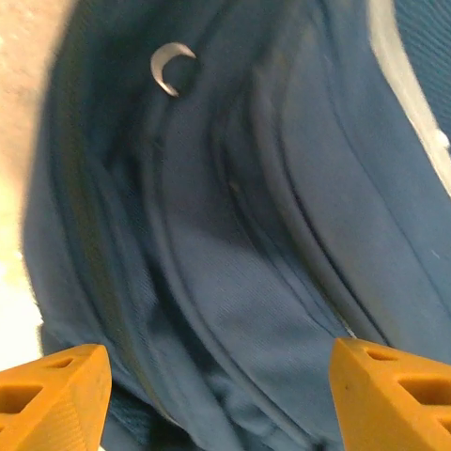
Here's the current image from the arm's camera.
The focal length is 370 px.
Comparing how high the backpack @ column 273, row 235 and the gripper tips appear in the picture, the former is higher.
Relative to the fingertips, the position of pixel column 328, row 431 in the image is lower.
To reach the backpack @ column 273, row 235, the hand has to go right.
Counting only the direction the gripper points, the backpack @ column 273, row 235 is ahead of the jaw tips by 5.3 cm.
